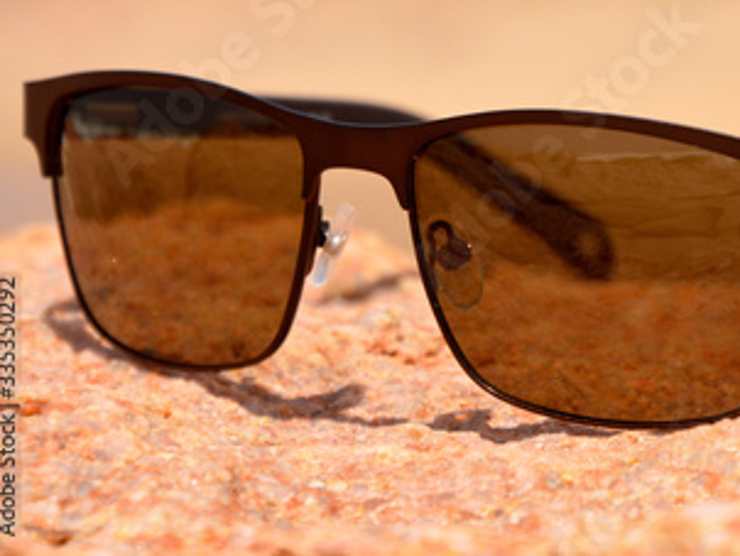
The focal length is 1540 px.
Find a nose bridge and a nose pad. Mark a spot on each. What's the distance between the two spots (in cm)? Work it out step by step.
Nose bridge: pixel (363, 153), depth ≈ 21.5 cm
Nose pad: pixel (454, 265), depth ≈ 21.2 cm
Gap in the image plane ≈ 2.0 cm
Depth gap = 21.5 - 21.2 = 0.3 cm
Total distance = sqrt(gap in the image plane^2 + depth gap^2) = sqrt(2.0^2 + 0.3^2) = 2.0 cm
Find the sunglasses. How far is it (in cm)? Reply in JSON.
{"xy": [496, 229], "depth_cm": 20.9}
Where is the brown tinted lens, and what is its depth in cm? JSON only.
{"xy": [601, 268], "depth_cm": 20.2}
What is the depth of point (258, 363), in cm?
22.5
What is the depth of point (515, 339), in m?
0.207
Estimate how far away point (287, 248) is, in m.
0.225
